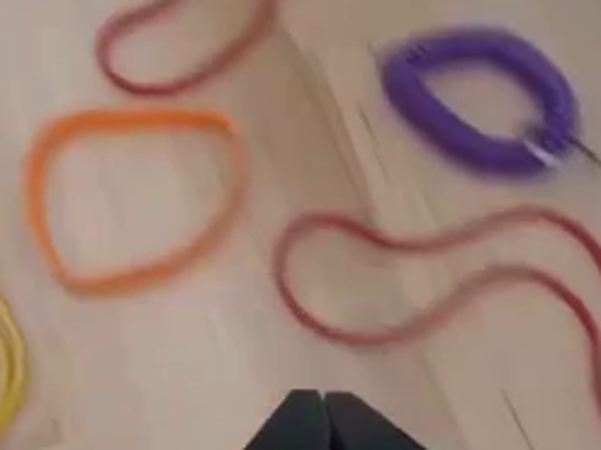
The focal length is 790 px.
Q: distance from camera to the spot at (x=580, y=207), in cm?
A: The camera sees the spot at (x=580, y=207) at a depth of 21.8cm.
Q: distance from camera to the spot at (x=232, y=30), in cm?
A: The camera sees the spot at (x=232, y=30) at a depth of 24.4cm.
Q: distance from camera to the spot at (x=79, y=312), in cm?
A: The camera sees the spot at (x=79, y=312) at a depth of 20.0cm.
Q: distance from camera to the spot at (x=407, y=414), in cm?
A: The camera sees the spot at (x=407, y=414) at a depth of 18.9cm.
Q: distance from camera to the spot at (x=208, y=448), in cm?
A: The camera sees the spot at (x=208, y=448) at a depth of 18.4cm.
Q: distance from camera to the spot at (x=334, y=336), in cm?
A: The camera sees the spot at (x=334, y=336) at a depth of 19.8cm.
